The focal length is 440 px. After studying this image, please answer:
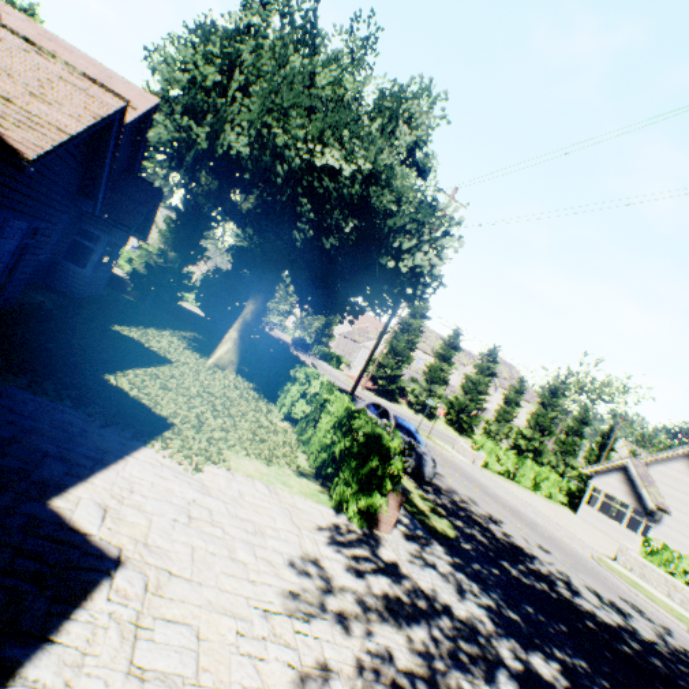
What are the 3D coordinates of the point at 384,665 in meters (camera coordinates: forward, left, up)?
(5.04, -0.42, -3.48)

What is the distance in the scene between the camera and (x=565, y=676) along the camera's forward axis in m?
6.93

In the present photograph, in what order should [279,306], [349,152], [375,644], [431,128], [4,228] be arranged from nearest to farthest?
[375,644] → [4,228] → [349,152] → [431,128] → [279,306]

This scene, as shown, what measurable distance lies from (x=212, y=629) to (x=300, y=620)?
1174mm

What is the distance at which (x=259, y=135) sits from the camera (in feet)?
33.6

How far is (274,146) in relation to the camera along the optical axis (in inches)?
392

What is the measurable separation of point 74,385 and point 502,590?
9.24m

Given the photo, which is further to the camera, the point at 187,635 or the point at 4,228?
the point at 4,228

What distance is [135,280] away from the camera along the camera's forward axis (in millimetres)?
22358

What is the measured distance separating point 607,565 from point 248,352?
18757mm

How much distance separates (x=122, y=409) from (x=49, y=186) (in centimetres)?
503

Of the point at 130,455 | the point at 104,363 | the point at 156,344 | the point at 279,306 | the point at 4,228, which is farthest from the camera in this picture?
the point at 279,306

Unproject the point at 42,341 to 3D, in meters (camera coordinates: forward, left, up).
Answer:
(9.39, 6.62, 0.09)

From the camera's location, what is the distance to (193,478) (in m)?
6.92

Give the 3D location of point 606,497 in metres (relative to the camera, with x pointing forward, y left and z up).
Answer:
(33.55, -19.21, -11.07)

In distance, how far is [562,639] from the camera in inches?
330

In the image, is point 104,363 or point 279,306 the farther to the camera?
point 279,306

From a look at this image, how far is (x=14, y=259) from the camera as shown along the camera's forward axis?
8.96 m

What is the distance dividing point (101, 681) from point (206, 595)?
4.70 ft

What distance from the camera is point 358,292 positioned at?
743 inches

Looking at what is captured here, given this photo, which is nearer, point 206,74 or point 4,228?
point 4,228

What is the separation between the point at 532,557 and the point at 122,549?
1252 cm

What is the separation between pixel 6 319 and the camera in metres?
9.35
